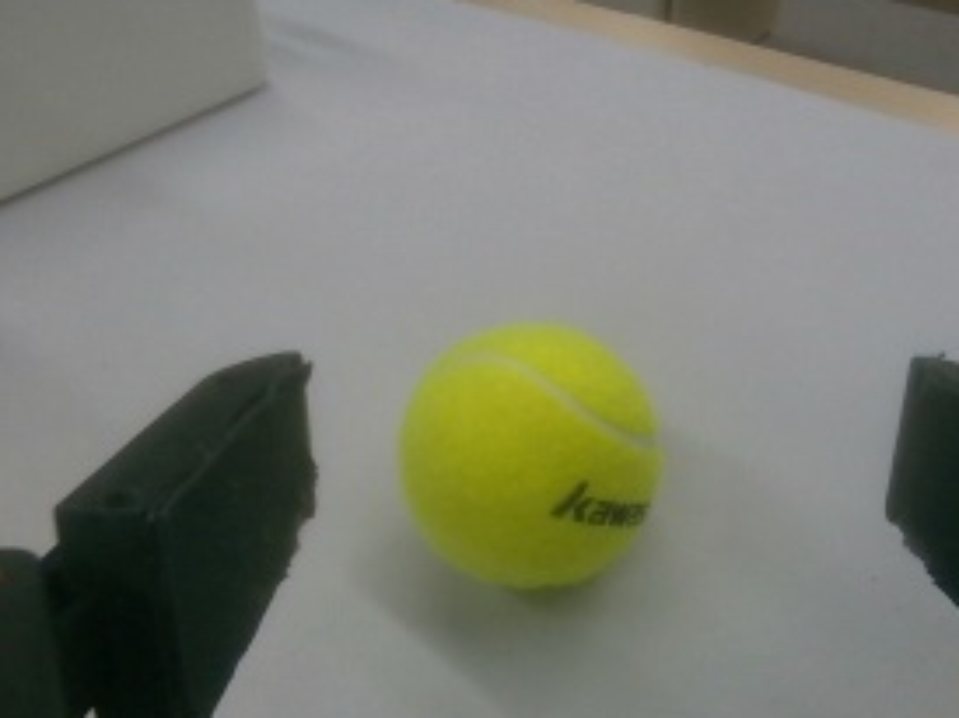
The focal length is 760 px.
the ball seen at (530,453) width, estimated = 64 millimeters
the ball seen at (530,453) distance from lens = 169 millimeters
